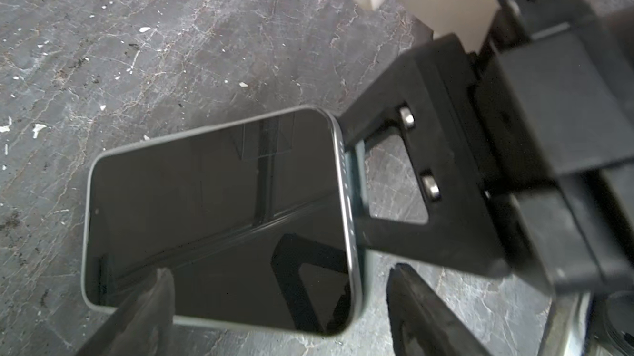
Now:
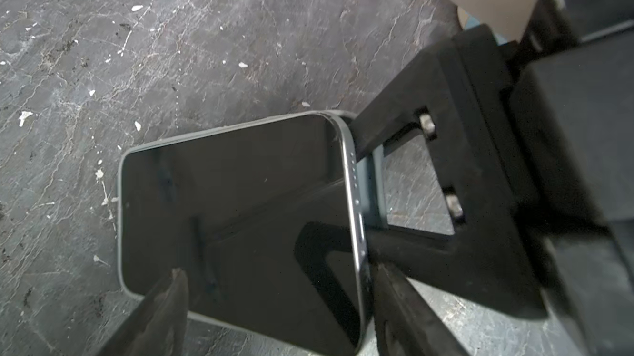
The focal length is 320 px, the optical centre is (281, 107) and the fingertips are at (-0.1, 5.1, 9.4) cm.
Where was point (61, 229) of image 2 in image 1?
[75, 235]
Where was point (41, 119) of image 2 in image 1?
[54, 131]
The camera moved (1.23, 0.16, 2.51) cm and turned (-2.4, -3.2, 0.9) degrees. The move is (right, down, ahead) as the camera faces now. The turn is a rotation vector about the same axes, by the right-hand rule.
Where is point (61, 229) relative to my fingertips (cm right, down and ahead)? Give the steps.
Same point in image 1: (75, 235)
Lens distortion: small
With the camera's turn undone = (75, 235) rotated by (2.4, 3.2, -0.9) degrees = (104, 219)
Disparity in x = 104 − 61 = 43 px
Pixels from centre = 104 − 281 = -177 px
Depth = (focal length × move right − pixels from centre × move ahead) ÷ disparity = (320 × 1.23 − (-177) × 2.51) ÷ 43 = (393.6 − (-444.27)) ÷ 43 = 837.87 ÷ 43 = 19.5 cm
Right of the camera ≈ -13.4 cm
Down from the camera ≈ 7.0 cm
From the fingertips = (right, down, depth) − fingertips = (-13.4, 7.0, 19.5) − (-0.1, 5.1, 9.4) = (-13.3, 1.9, 10.1) cm
Between the fingers? no
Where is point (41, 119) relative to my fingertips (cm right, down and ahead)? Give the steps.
Same point in image 1: (54, 131)
Lens distortion: small
With the camera's turn undone = (54, 131) rotated by (2.4, 3.2, -0.9) degrees = (81, 120)
Disparity in x = 81 − 41 = 40 px
Pixels from centre = 81 − 281 = -200 px
Depth = (focal length × move right − pixels from centre × move ahead) ÷ disparity = (320 × 1.23 − (-200) × 2.51) ÷ 40 = (393.6 − (-502)) ÷ 40 = 895.6 ÷ 40 = 22.4 cm
Right of the camera = (x − centre x) × depth ÷ focal length = (41 − 281) × 22.4 ÷ 320 = -16.8 cm
Down from the camera = (y − centre y) × depth ÷ focal length = (119 − 107) × 22.4 ÷ 320 = 0.8 cm
From the fingertips = (right, down, depth) − fingertips = (-16.8, 0.8, 22.4) − (-0.1, 5.1, 9.4) = (-16.7, -4.3, 13.0) cm
Between the fingers? no
